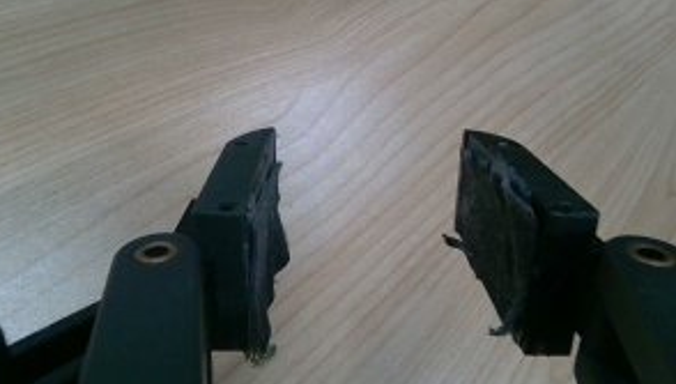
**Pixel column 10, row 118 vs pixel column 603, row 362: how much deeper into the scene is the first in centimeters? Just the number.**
5.9

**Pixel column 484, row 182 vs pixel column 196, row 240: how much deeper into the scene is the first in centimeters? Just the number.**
2.2

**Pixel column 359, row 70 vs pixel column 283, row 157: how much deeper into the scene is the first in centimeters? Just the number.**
3.0

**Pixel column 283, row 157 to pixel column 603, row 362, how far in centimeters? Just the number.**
11.2

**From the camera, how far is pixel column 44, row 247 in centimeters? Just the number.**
12.5

